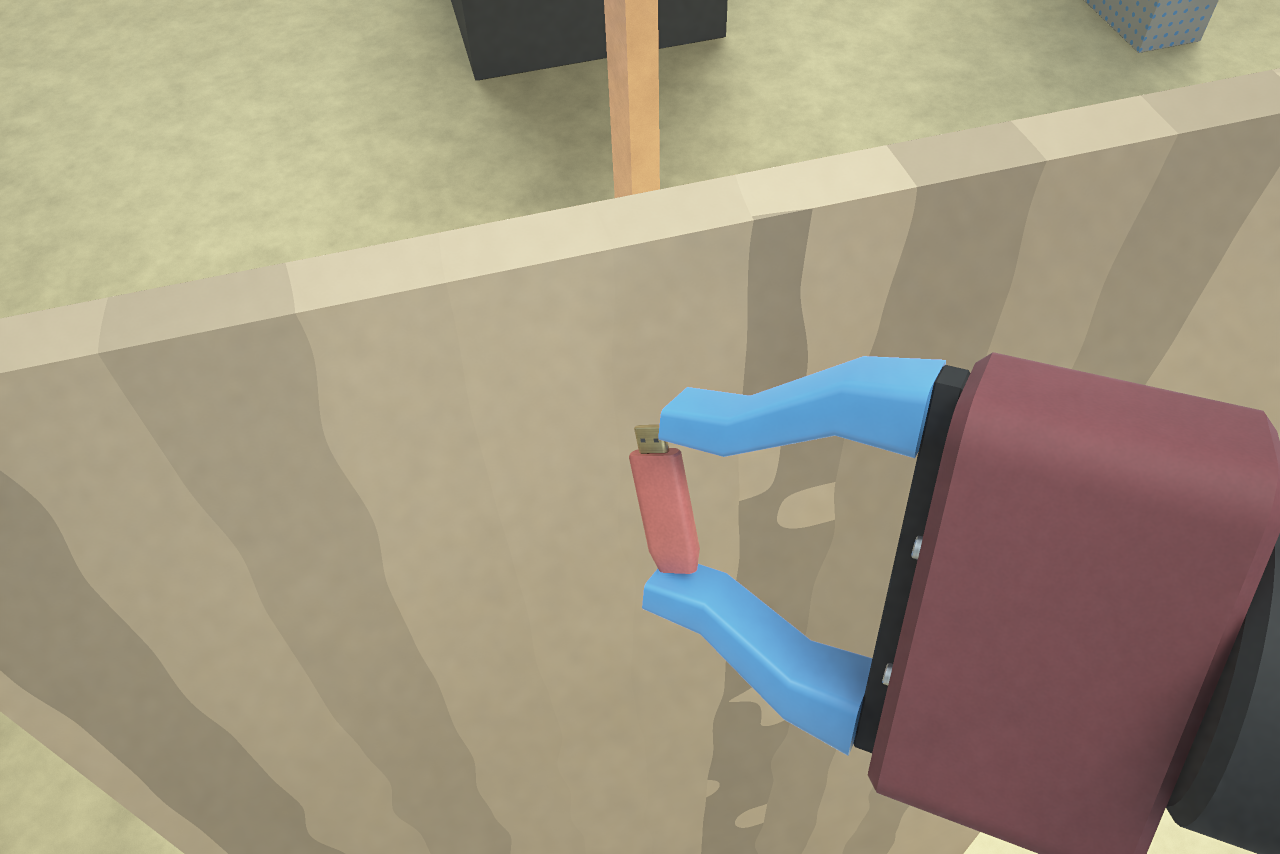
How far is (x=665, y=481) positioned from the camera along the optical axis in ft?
0.834

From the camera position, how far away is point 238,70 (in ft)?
7.014

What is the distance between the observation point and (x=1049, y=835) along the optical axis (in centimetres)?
22.3

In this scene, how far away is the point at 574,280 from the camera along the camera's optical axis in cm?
27.6

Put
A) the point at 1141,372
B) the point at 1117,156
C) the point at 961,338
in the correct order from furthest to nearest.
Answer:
the point at 1141,372 > the point at 961,338 > the point at 1117,156

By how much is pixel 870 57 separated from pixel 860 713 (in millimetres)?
2083

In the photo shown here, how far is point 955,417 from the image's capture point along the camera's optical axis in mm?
202

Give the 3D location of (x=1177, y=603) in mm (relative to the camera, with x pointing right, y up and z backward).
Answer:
(101, -33, -192)

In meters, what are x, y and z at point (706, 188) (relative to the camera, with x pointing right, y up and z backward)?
(0.019, 0.067, -0.286)

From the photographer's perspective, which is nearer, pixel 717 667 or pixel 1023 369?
pixel 1023 369

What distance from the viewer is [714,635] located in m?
0.258

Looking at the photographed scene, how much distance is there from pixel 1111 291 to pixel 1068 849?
0.198 meters

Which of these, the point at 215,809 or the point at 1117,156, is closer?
the point at 1117,156

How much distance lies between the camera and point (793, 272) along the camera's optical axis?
297 mm

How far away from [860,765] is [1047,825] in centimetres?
48.7

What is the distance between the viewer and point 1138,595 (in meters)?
0.194
